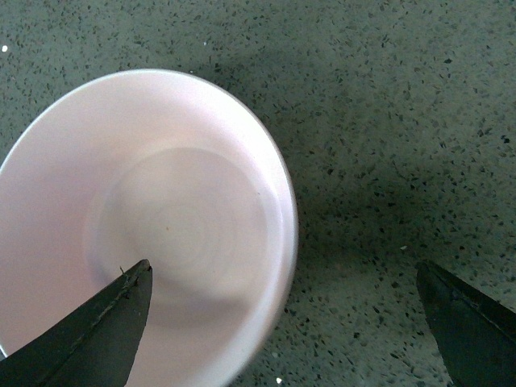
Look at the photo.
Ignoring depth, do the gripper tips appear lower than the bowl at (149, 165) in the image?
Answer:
Yes
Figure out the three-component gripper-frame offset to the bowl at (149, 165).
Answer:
Left by 2.4 in, up by 0.2 in, forward by 2.6 in
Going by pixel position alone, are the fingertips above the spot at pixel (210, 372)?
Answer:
Yes
